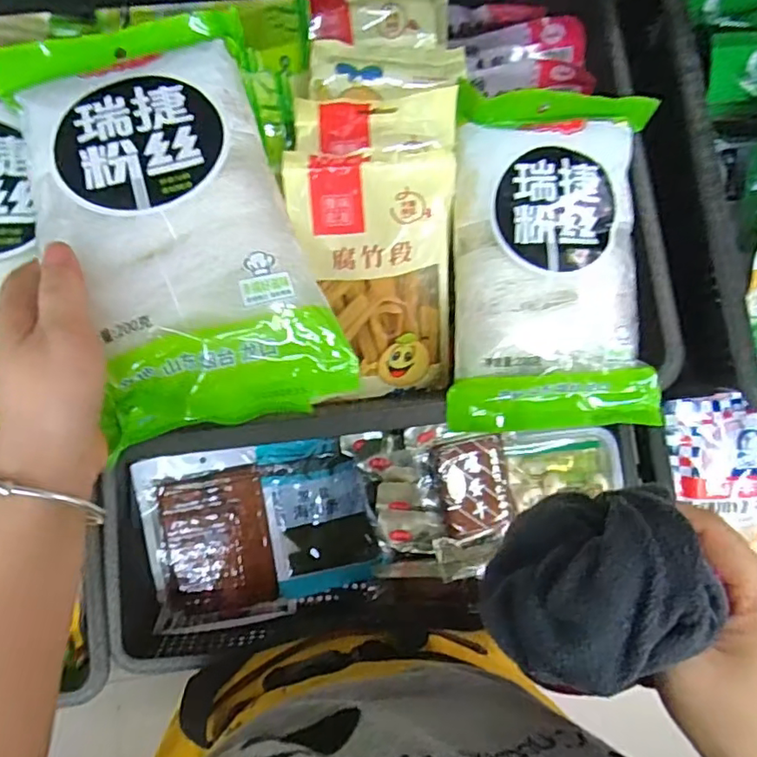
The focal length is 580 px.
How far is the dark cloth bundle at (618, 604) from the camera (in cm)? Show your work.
Endpoints: (478, 602), (728, 602)
True size ~ 11.3 cm
Apparent size = 728 - 478 = 250 px
Distance from the camera = focal length * true size / apparent size = 580 * 11.3 / 250 = 26.2 cm
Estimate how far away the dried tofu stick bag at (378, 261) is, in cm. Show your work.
Endpoints: (367, 161), (367, 398)
True size ~ 18.4 cm
Apparent size = 398 - 161 = 237 px
Distance from the camera = focal length * true size / apparent size = 580 * 18.4 / 237 = 45.0 cm
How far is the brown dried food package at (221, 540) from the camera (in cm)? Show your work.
Endpoints: (198, 452), (226, 627)
True size ~ 20.9 cm
Apparent size = sqrt((226 - 198)**2 + (627 - 452)**2) = 177 px
Distance from the camera = focal length * true size / apparent size = 580 * 20.9 / 177 = 68.5 cm
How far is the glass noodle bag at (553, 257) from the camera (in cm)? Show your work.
Endpoints: (555, 90), (553, 428)
True size ~ 25.5 cm
Apparent size = sqrt((555 - 553)**2 + (428 - 90)**2) = 338 px
Distance from the camera = focal length * true size / apparent size = 580 * 25.5 / 338 = 43.8 cm
